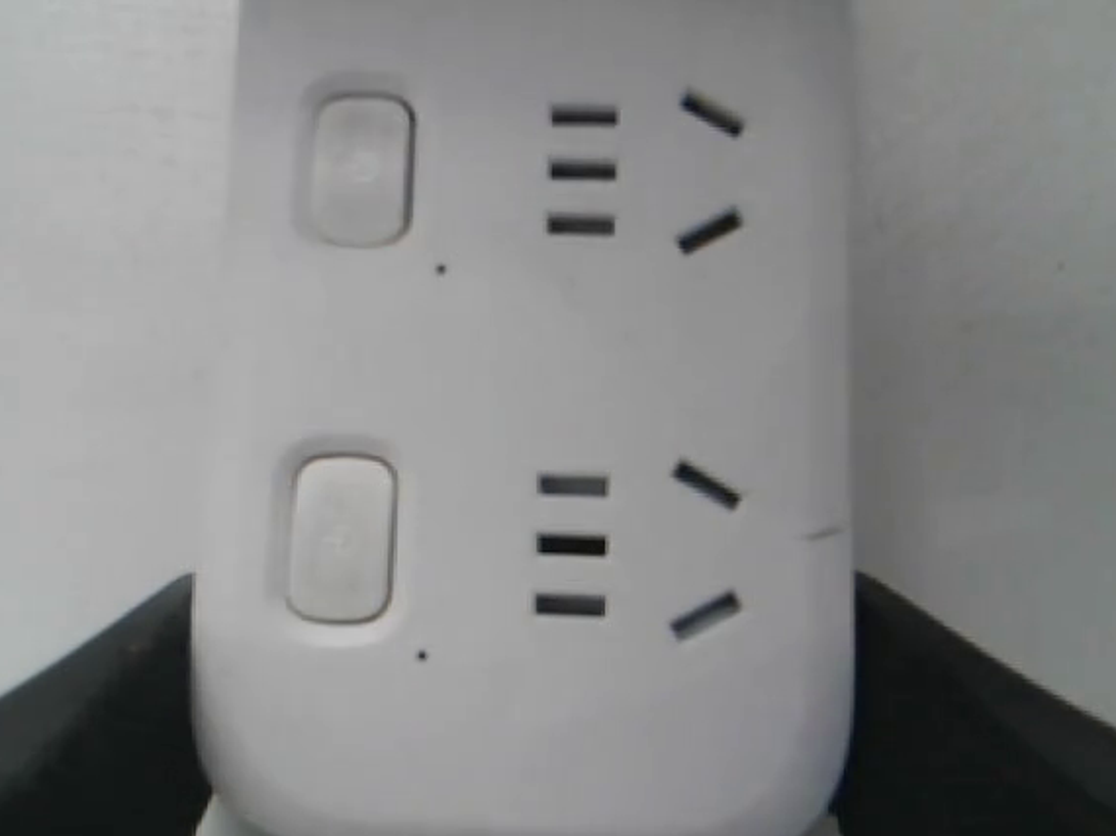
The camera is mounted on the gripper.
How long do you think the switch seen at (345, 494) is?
1.7cm
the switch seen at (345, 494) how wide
1.0cm
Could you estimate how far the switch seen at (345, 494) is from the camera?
9.8cm
